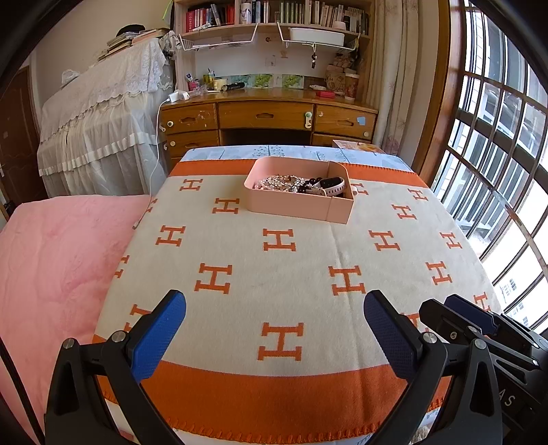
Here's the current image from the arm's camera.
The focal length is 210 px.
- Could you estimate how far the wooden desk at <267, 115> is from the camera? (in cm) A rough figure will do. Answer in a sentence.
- In camera coordinates, the wooden desk at <267, 115> has a depth of 95 cm.
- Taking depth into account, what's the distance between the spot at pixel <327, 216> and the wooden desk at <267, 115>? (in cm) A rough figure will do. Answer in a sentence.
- The wooden desk at <267, 115> lies at a distance from the spot at pixel <327, 216> of about 85 cm.
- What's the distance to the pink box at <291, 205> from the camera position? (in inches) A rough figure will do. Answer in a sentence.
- From where the picture was taken, the pink box at <291, 205> is about 13 in away.
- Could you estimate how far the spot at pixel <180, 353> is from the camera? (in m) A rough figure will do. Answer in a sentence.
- The distance from the camera to the spot at pixel <180, 353> is 0.19 m.
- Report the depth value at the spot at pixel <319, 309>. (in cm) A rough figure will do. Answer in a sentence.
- The spot at pixel <319, 309> sits 23 cm from the camera.
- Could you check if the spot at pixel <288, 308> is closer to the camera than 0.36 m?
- yes
